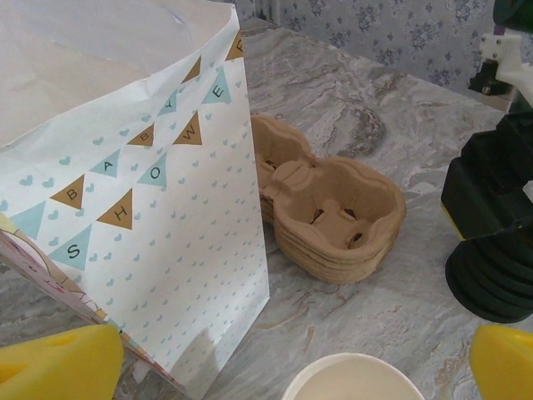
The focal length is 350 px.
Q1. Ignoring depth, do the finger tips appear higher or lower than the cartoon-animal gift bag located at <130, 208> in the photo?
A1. The finger tips are lower in the photo.

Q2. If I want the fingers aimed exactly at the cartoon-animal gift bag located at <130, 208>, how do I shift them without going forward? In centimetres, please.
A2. Slide 6.6 cm to the left and 1.4 cm up.

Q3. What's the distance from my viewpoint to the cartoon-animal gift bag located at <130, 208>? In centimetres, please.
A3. About 13.9 cm from the camera.

